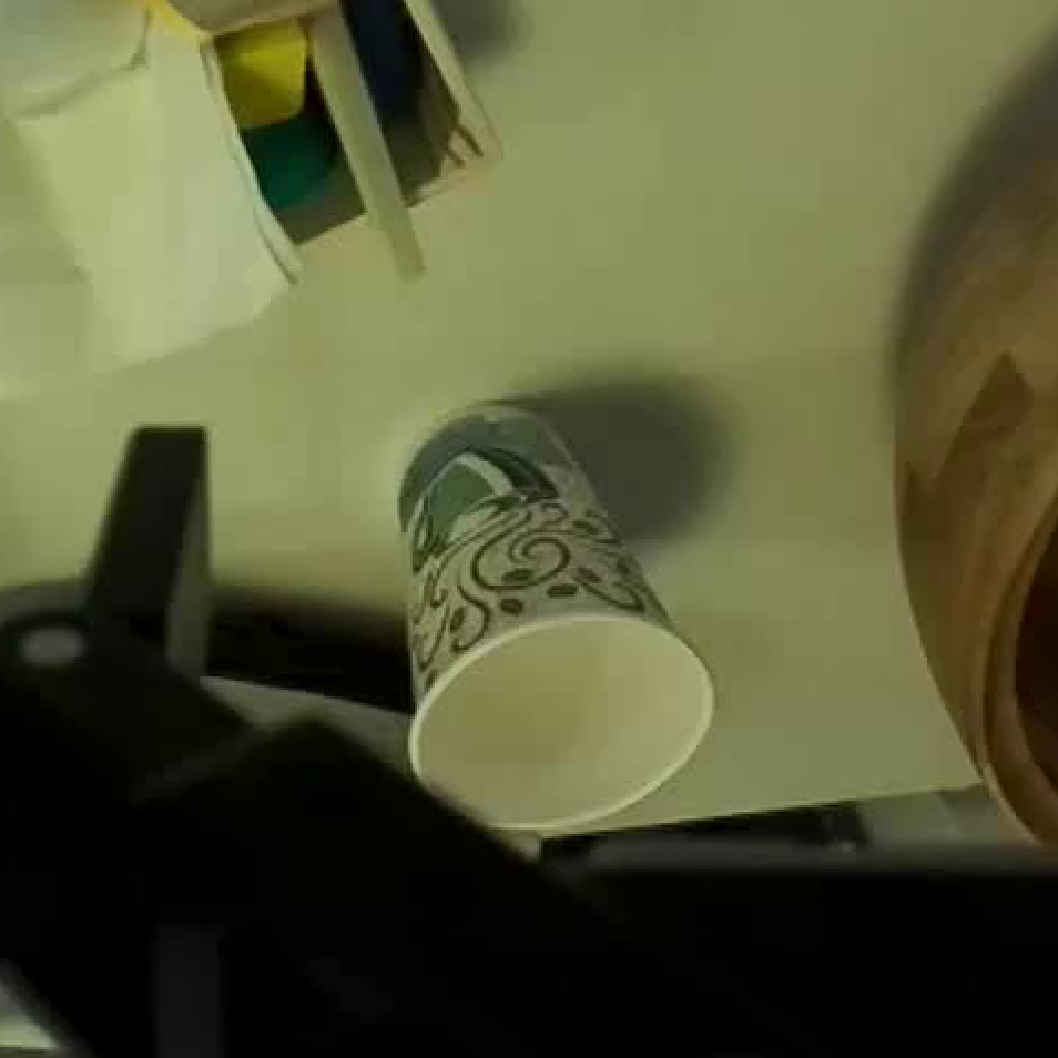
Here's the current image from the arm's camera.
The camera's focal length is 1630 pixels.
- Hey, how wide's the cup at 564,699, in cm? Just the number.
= 7.5
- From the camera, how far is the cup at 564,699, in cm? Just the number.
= 49.4
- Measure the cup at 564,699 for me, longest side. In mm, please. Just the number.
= 122
